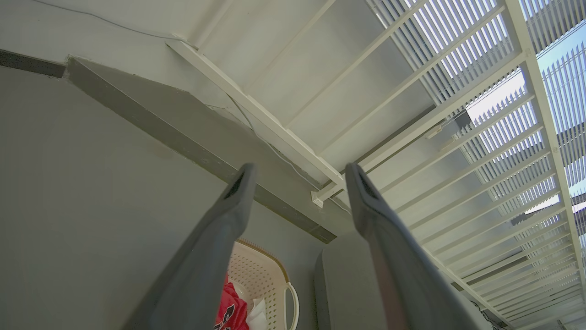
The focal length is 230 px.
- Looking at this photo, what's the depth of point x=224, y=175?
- 78.4 cm
